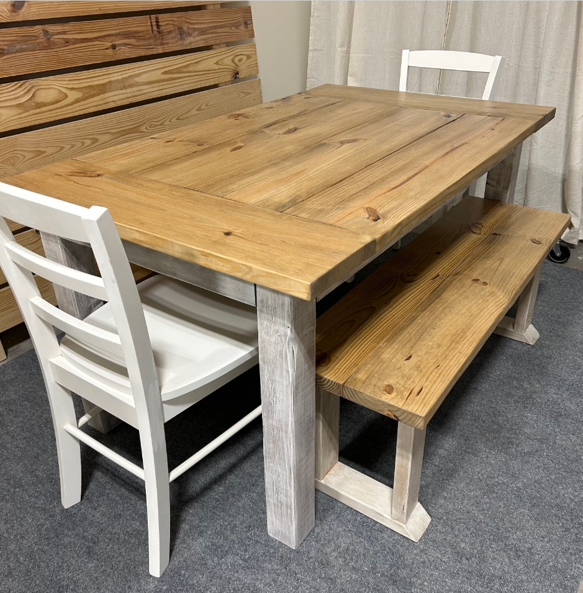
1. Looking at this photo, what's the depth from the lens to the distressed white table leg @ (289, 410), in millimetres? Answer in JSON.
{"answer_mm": 2038}
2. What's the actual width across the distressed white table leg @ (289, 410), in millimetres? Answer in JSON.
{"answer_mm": 127}
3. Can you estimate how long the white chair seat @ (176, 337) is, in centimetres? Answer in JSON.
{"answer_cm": 50.6}
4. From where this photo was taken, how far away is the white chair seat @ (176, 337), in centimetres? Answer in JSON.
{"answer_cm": 219.3}
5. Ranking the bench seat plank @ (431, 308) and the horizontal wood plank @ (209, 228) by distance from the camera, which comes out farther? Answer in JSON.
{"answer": "bench seat plank"}
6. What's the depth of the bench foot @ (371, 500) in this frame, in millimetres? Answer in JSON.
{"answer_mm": 2337}
